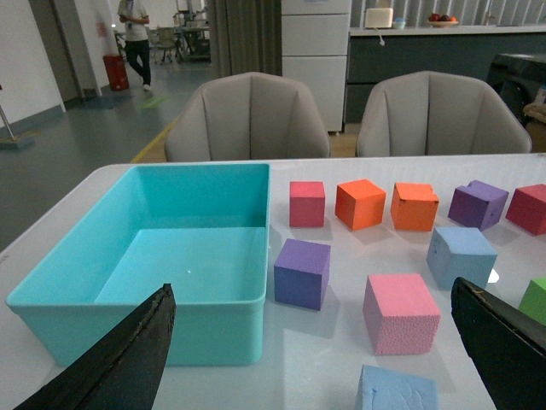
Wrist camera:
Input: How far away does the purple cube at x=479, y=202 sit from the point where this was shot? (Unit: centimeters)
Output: It's 54 cm away.
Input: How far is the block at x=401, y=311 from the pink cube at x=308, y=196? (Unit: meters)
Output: Estimated: 0.26 m.
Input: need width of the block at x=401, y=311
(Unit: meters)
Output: I'd put it at 0.09 m.
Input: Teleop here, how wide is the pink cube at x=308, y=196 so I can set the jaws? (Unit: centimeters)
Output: Looks like 6 cm.
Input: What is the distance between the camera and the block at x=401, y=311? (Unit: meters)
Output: It's 0.34 m away.
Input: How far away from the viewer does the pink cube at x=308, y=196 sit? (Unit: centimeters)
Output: I'd say 56 cm.
